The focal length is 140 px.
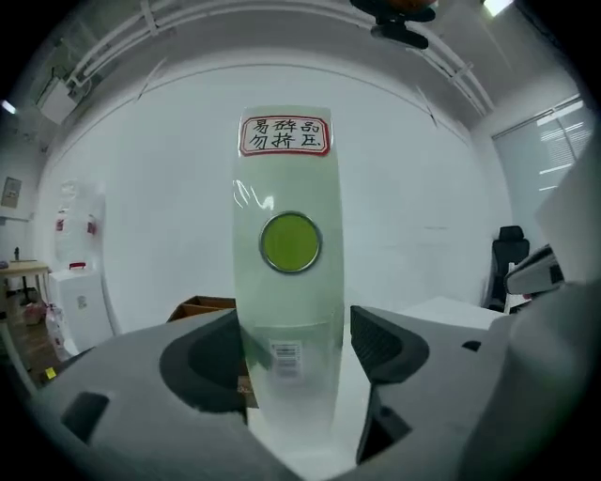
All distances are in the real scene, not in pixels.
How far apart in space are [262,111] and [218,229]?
1.675ft

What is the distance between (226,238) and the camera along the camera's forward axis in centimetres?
49.5

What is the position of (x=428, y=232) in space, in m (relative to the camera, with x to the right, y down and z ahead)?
(0.739, -0.039, 0.649)

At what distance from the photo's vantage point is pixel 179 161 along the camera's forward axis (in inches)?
18.42

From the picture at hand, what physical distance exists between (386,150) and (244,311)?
2.985 feet

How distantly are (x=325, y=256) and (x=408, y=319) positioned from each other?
48 mm

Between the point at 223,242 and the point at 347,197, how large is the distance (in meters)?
0.534

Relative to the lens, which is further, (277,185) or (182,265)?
(182,265)

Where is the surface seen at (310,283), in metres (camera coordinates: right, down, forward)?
(0.004, 0.019, 0.061)

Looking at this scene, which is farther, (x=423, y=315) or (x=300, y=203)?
(x=423, y=315)

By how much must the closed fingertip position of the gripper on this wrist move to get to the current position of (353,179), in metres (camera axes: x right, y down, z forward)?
(0.229, -0.318, 0.471)

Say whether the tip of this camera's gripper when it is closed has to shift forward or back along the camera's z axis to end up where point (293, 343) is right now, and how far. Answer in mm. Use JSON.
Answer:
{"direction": "back", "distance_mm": 51}

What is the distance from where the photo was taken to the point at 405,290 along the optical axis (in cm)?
60.7

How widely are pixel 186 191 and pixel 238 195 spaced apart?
0.629 meters

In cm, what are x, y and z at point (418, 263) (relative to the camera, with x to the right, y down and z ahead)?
(63.6, 13.1, 62.7)

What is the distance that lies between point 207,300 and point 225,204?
14.17 inches

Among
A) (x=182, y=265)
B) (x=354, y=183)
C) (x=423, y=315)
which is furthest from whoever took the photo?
(x=354, y=183)

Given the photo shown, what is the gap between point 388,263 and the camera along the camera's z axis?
23.33 inches

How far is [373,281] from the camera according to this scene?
0.577 meters

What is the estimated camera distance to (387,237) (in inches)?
23.48

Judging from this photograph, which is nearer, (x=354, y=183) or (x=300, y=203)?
(x=300, y=203)

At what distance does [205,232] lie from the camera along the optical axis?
1.582 ft

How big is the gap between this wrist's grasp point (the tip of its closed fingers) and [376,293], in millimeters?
609

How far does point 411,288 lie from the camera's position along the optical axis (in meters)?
0.615

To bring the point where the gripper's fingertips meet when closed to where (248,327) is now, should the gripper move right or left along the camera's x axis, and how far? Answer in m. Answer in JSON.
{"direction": "left", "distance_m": 0.032}

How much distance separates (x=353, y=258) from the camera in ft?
1.854

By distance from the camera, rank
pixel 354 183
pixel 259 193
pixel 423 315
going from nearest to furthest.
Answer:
pixel 259 193 → pixel 423 315 → pixel 354 183
